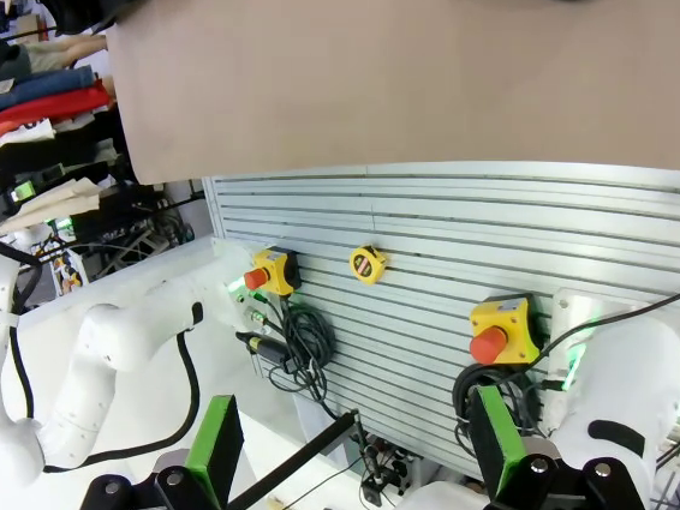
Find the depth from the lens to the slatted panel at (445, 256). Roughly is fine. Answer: 62 centimetres from the camera.
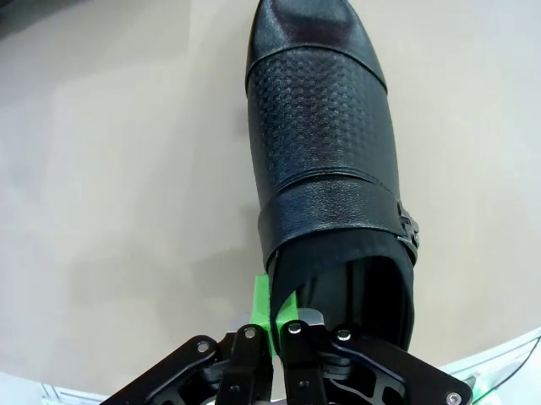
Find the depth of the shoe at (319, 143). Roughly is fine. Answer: 14 centimetres from the camera.
